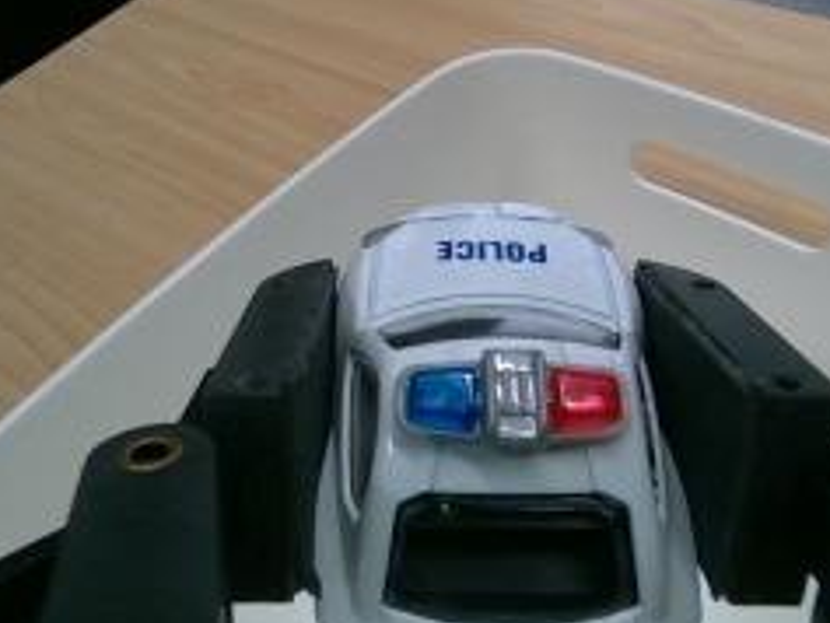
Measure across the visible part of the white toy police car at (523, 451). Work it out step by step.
Actual span ≈ 3.6 cm
Endpoints: (330, 451), (663, 451)
Apparent span = 663 - 330 = 333 px
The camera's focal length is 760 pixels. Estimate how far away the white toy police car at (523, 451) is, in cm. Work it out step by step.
Distance = focal length * actual span / apparent span = 760 * 3.6 / 333 = 8.2 cm
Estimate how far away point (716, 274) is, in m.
0.274
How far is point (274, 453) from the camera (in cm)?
7.2
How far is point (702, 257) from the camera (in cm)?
27.3
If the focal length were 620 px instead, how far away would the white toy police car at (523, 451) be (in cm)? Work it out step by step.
Distance = focal length * actual span / apparent span = 620 * 3.6 / 333 = 6.7 cm
